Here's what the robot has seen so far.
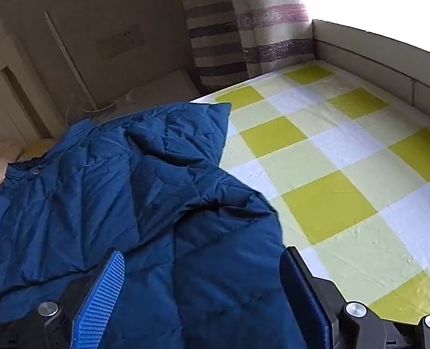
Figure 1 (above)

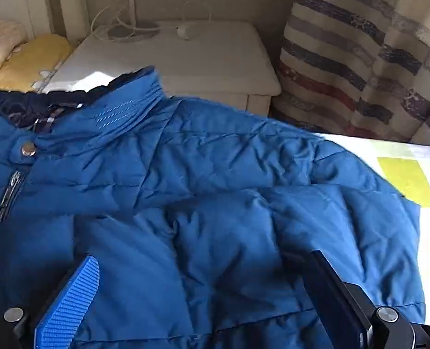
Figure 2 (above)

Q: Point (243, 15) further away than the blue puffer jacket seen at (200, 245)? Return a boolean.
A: true
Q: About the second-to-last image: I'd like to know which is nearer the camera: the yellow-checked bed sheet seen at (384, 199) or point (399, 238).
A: point (399, 238)
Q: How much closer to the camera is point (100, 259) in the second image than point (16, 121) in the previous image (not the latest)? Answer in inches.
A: 32.2 in
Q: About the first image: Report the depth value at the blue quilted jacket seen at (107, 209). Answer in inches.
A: around 8.7 in
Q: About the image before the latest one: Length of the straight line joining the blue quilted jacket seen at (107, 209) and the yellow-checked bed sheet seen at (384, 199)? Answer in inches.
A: around 8.5 in
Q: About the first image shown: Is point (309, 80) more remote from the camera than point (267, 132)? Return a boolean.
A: true
